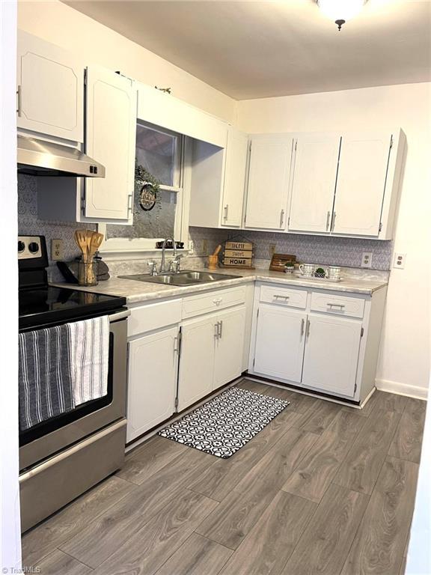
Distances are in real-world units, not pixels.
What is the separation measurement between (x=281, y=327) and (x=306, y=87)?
6.66 ft

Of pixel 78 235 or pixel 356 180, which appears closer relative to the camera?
pixel 78 235

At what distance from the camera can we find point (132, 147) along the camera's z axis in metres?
2.55

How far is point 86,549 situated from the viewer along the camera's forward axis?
1.72m

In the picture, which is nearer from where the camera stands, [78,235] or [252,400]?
[78,235]

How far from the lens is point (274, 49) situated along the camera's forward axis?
2.86 meters

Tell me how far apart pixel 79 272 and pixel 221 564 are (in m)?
1.62

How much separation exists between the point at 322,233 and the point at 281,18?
1640 millimetres

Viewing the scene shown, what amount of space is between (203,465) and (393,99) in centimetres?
310

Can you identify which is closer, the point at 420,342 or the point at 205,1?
the point at 205,1

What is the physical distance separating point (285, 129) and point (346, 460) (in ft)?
9.29

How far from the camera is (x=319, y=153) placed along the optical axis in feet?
11.5

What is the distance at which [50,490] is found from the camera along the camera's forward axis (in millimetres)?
1828

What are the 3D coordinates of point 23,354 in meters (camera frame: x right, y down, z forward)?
(-0.72, 0.25, 1.63)

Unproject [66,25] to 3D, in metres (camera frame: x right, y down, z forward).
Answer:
(-0.85, -1.48, 2.45)

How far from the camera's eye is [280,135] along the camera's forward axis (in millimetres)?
3639

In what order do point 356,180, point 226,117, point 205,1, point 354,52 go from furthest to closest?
point 226,117
point 356,180
point 354,52
point 205,1

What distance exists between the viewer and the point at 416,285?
350 cm

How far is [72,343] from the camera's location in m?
1.82

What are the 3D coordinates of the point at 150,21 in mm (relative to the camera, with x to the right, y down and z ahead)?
(-389, -1580, 2564)

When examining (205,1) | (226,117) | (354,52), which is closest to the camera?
(205,1)

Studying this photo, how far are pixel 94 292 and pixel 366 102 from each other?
9.07 ft

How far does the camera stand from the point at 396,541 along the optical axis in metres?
1.87
